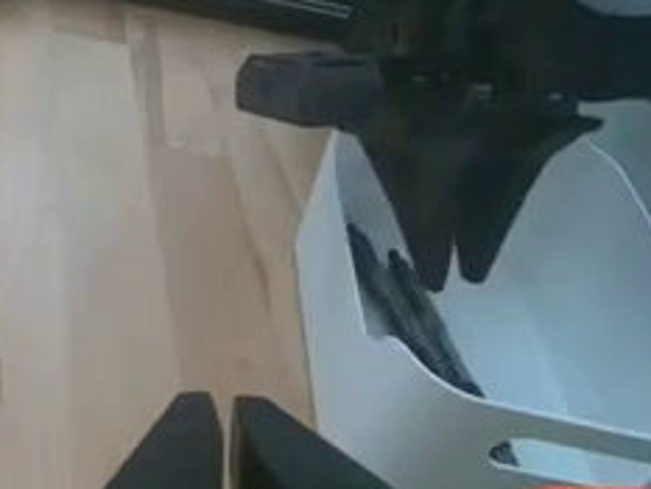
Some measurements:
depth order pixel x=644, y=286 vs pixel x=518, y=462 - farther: pixel x=644, y=286
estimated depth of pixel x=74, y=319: 361mm
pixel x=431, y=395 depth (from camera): 306mm
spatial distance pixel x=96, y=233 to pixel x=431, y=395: 180mm
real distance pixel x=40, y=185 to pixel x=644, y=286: 270mm
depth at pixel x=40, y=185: 417mm
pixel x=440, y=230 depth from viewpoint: 376mm
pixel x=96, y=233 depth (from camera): 408mm
